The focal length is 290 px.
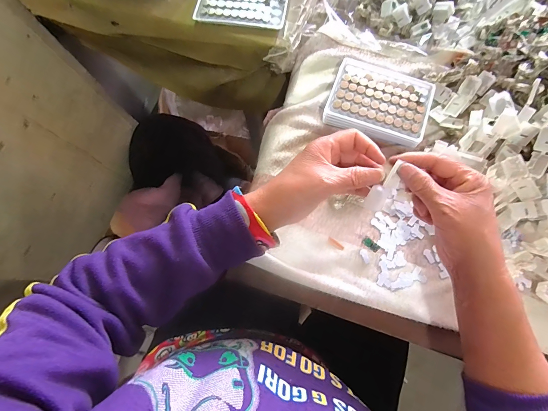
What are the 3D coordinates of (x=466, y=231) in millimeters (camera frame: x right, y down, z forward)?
(162, 22, 237)

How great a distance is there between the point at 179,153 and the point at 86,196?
0.832 ft

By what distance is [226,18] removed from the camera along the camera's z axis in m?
0.408

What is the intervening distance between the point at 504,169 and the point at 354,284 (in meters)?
0.218

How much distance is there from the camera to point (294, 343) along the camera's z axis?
0.411m

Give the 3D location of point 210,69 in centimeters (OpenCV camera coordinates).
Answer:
(-10.8, -23.3, 49.5)

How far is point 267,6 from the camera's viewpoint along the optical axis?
0.407 meters

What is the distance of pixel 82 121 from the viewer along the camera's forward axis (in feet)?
2.128

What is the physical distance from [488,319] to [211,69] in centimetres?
50.6

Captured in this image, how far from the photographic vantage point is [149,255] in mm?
272

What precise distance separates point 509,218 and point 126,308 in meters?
0.416

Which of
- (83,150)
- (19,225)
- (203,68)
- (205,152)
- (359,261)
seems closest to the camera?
(359,261)

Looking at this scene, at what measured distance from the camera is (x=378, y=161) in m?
0.275

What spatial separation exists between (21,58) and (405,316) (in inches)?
28.00

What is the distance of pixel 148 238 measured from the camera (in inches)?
10.95

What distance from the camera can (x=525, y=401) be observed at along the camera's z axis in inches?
8.91

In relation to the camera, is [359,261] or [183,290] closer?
[183,290]

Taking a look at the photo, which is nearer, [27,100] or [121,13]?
[121,13]

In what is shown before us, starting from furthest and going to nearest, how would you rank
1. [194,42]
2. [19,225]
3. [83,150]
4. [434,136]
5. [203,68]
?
[83,150] → [19,225] → [203,68] → [194,42] → [434,136]

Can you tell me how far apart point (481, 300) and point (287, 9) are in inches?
16.78

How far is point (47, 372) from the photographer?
196mm

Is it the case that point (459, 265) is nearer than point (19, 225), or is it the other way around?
point (459, 265)

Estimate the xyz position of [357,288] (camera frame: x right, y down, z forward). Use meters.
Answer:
(0.096, 0.094, 0.328)
